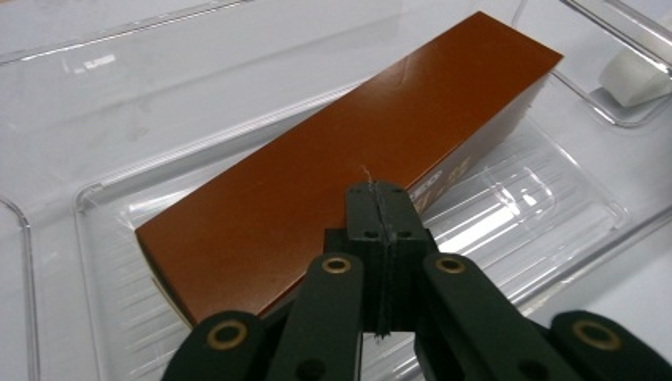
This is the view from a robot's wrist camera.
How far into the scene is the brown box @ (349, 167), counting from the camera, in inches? approx. 4.8 inches
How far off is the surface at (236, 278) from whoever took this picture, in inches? approx. 3.7 inches
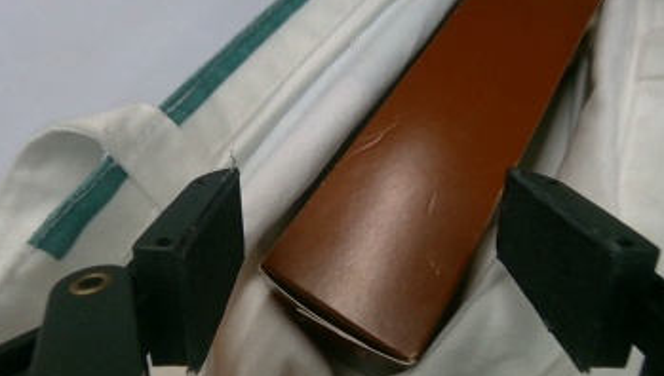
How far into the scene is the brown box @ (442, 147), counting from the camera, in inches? approx. 5.3 inches
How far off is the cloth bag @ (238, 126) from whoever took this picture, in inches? approx. 6.2 inches
